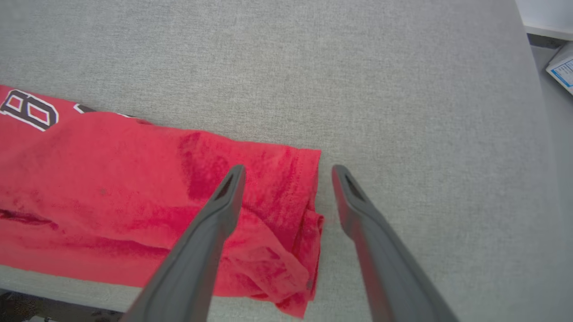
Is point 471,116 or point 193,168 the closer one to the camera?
point 193,168

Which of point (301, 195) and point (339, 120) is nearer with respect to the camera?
point (301, 195)

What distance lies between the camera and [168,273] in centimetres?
5.7

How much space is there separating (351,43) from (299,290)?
210mm

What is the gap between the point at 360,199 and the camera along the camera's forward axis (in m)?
0.085

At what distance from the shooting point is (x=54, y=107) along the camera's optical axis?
172 millimetres

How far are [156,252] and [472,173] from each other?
258mm

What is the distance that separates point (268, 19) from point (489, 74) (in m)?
0.219

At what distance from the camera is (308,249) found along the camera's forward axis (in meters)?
0.156

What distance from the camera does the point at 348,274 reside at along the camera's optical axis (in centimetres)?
17.0

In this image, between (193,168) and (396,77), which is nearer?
(193,168)

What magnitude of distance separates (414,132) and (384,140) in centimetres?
2.8

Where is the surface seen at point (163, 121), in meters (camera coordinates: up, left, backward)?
(0.031, 0.101, -0.180)

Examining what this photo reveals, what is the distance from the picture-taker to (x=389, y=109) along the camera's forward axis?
0.189 metres

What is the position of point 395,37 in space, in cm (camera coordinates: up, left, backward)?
(11.5, -10.4, -20.4)

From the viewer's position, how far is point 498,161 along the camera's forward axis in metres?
0.185

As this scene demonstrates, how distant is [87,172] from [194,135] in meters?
0.077

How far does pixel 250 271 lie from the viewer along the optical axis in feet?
0.481

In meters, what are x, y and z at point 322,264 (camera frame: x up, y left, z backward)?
(-0.083, -0.029, -0.171)

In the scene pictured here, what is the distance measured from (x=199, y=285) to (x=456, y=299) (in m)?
0.212

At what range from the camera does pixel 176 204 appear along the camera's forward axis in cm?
14.1
